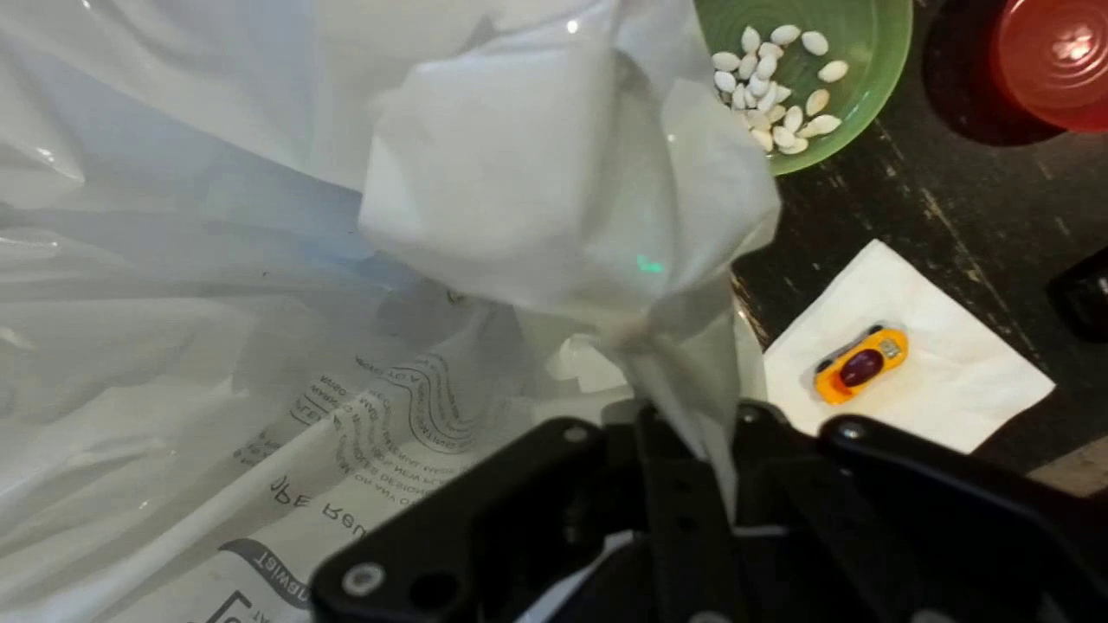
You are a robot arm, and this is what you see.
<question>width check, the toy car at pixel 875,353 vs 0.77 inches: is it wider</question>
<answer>Yes</answer>
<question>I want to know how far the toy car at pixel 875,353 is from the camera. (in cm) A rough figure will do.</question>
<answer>47 centimetres</answer>
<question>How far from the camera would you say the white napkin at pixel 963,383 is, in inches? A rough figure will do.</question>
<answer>19 inches</answer>
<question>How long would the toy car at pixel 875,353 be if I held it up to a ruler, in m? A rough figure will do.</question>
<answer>0.08 metres</answer>
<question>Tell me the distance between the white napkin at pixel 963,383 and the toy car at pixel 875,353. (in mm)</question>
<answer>72 millimetres</answer>
